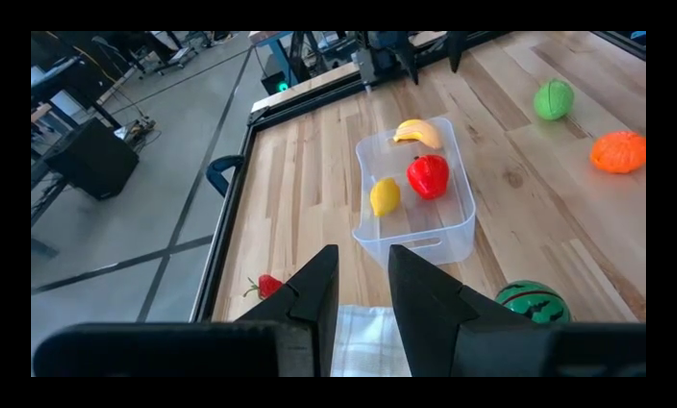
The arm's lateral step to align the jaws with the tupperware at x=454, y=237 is 11.5 centimeters right.
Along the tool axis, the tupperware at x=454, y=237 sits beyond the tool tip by 21.7 centimeters.
